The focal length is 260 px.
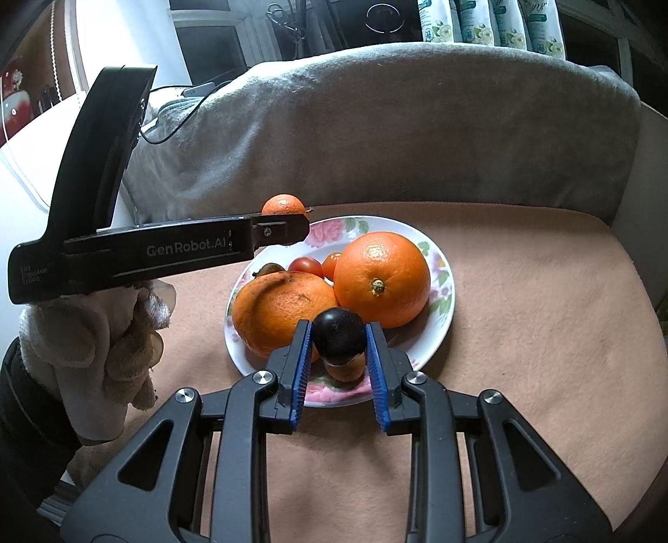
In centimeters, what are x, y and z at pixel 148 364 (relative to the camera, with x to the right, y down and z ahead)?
(-10.4, 5.6, 10.5)

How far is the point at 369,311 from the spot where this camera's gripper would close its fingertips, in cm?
2.3

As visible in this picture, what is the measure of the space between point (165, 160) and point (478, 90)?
1.346ft

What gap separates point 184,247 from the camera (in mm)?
83

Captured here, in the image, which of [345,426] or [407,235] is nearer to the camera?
[345,426]

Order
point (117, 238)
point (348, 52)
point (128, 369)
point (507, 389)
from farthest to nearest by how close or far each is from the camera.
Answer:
point (348, 52) > point (507, 389) > point (128, 369) > point (117, 238)

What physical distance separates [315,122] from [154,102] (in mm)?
293

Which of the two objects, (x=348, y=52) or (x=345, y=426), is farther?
(x=348, y=52)

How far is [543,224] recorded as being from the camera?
8.14 inches

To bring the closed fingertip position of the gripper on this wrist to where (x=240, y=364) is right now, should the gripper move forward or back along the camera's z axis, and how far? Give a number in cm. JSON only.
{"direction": "forward", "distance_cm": 2.8}

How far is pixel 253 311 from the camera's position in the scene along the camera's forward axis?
0.145 metres

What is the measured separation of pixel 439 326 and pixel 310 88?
23.0cm

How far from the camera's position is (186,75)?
1.533 feet

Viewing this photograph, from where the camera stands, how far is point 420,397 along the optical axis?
6.8 centimetres

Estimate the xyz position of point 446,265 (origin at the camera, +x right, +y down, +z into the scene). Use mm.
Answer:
(81, 1, 178)

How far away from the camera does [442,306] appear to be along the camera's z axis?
0.158 m

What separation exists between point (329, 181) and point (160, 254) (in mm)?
216

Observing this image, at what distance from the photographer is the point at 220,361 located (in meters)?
0.195

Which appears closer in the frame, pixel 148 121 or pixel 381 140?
pixel 381 140

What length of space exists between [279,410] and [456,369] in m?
0.130

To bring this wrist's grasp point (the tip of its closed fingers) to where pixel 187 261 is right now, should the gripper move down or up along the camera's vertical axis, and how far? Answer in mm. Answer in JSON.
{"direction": "up", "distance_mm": 37}

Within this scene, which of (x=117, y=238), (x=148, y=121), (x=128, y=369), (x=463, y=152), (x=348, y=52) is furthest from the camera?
(x=148, y=121)

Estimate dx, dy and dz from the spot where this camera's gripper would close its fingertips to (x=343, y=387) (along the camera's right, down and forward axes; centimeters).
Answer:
(0.3, 3.6, 1.1)

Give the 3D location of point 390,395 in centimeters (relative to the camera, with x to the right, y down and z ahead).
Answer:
(1.7, 4.0, 7.0)

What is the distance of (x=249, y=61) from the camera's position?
735 mm

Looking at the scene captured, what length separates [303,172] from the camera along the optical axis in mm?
262

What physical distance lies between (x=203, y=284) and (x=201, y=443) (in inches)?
9.98
